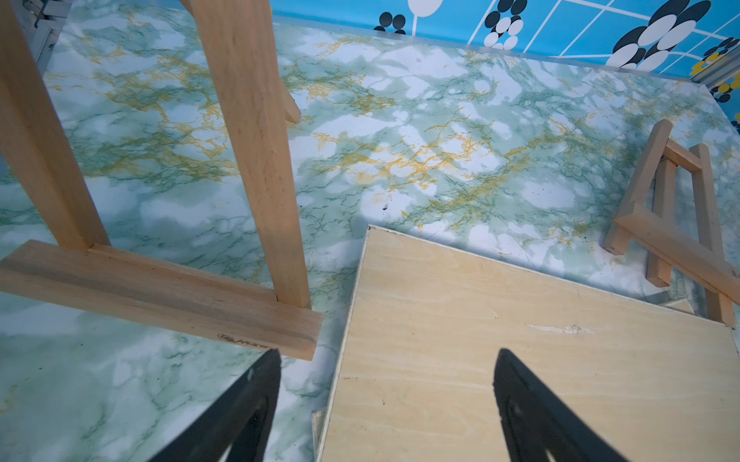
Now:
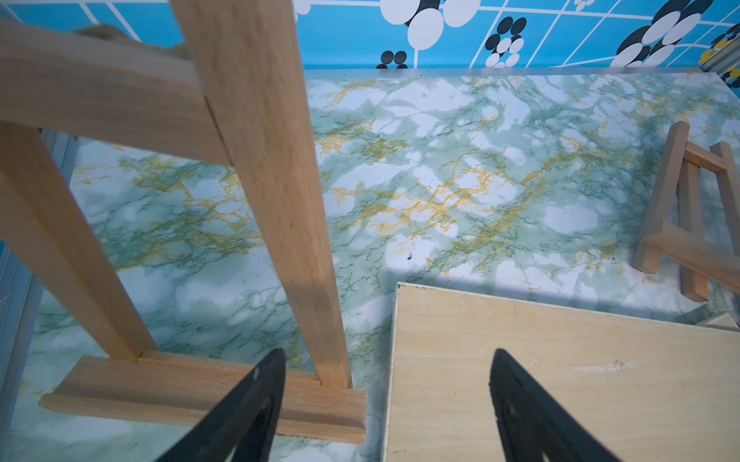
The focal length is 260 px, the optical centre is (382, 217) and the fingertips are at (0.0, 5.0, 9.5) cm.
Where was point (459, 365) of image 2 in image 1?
[420, 308]
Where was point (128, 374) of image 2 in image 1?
[76, 262]
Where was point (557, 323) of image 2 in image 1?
[521, 284]
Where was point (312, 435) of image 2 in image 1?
[261, 342]
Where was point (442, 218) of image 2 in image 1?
[422, 176]
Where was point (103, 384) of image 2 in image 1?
[48, 267]
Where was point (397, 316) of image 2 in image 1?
[364, 255]
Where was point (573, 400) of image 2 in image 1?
[529, 354]
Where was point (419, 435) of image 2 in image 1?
[373, 366]
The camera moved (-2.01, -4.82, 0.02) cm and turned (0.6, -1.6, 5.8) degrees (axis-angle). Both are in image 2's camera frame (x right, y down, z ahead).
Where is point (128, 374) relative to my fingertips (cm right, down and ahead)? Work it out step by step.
Same point in image 1: (76, 262)
Lens distortion: small, but non-square pixels can throw off triangulation
Depth by eye ~ 16.9 cm
Right of the camera ~ -16.5 cm
Down from the camera ~ 9.6 cm
Offset = (right, down, depth) - fingertips = (-16.5, 9.6, 16.9) - (0.0, 5.0, 9.5) = (-16.5, 4.6, 7.4) cm
Would the fingertips close on that exact spot? no
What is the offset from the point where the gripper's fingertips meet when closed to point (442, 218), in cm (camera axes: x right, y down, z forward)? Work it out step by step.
Same point in image 1: (422, 176)
Lens distortion: small, but non-square pixels can throw off triangulation
Depth by eye ~ 31.0 cm
Right of the camera = (x - centre x) * depth / focal length = (442 - 382) * 31.0 / 260 = 7.2 cm
Down from the camera = (y - centre y) * depth / focal length = (218 - 217) * 31.0 / 260 = 0.1 cm
Offset = (right, down, depth) - fingertips = (7.2, 0.1, 31.0) - (0.0, 5.0, 9.5) = (7.2, -4.9, 21.5) cm
Would the fingertips close on that exact spot? no
